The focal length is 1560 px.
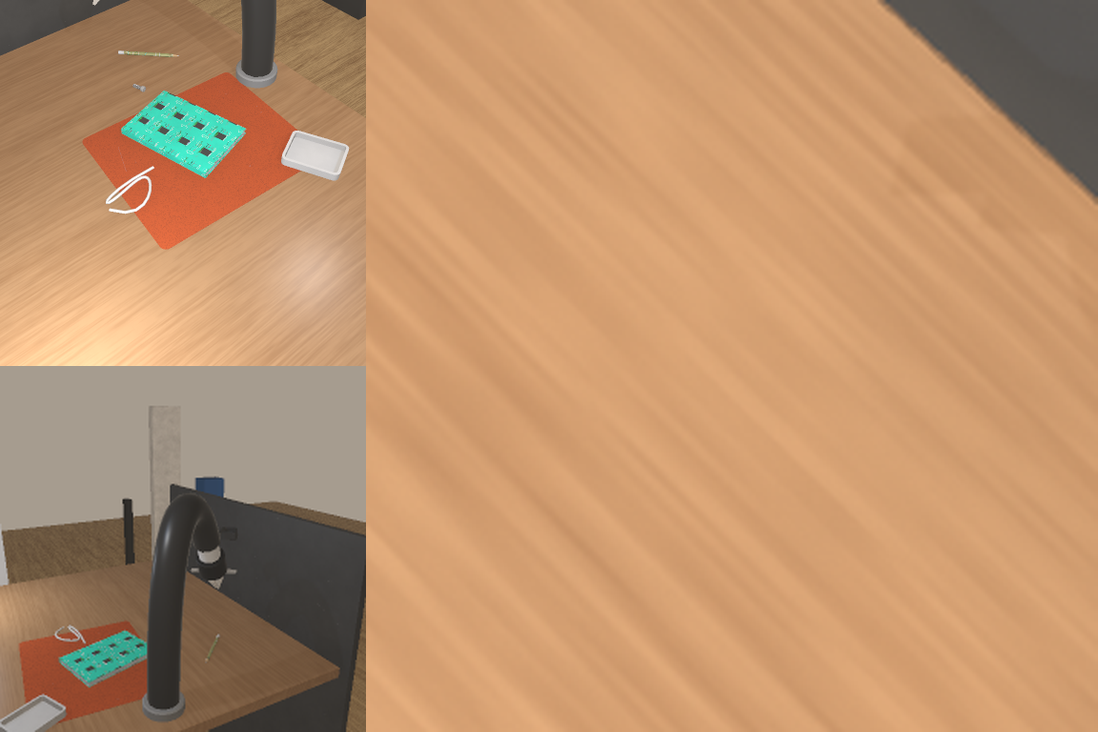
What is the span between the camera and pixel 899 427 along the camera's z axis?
0.935ft

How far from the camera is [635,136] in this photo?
28.9cm

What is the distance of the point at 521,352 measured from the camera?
27.8cm

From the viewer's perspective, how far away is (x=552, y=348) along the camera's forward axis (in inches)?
10.97

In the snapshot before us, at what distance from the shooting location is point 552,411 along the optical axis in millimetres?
276
